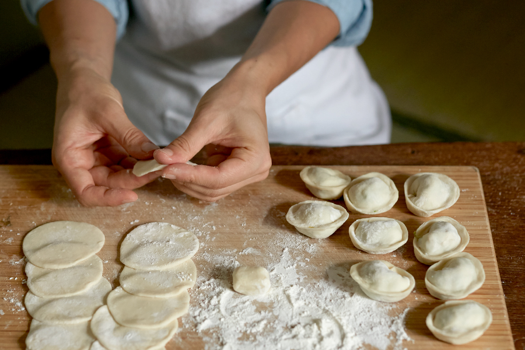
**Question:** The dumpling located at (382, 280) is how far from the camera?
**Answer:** Around 0.473 meters

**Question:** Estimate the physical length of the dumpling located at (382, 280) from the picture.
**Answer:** Around 0.056 meters

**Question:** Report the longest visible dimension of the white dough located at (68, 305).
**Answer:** Around 0.068 meters

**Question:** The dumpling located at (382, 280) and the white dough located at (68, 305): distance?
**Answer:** Around 0.268 meters

